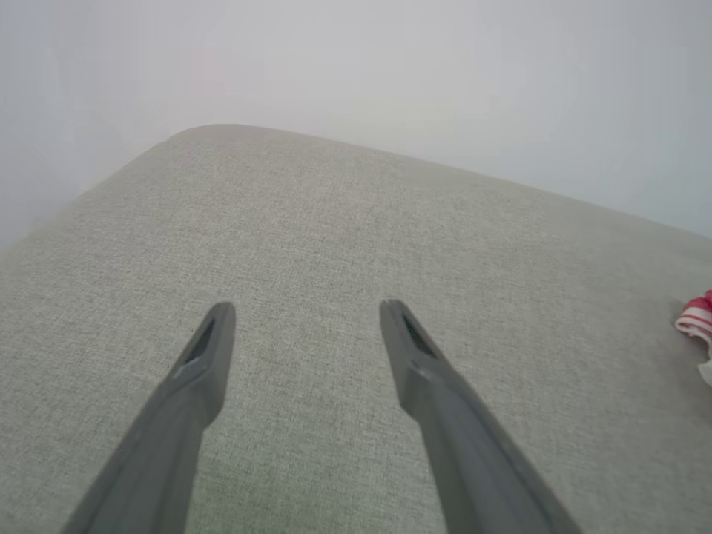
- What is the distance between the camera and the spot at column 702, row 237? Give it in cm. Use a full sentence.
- Seen from the camera, the spot at column 702, row 237 lies at a depth of 40.6 cm.
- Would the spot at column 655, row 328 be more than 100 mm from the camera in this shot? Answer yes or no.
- Yes.
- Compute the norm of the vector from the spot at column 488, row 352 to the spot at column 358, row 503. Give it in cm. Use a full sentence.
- Measured point to point, the spot at column 488, row 352 and the spot at column 358, row 503 are 11.0 cm apart.
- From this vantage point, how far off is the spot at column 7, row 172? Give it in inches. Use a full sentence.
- Relative to the camera, the spot at column 7, row 172 sits at a depth of 22.2 in.
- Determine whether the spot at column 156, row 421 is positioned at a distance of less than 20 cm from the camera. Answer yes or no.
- Yes.
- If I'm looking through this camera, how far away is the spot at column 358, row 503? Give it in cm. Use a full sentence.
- The spot at column 358, row 503 appears at a camera distance of 15.7 cm.
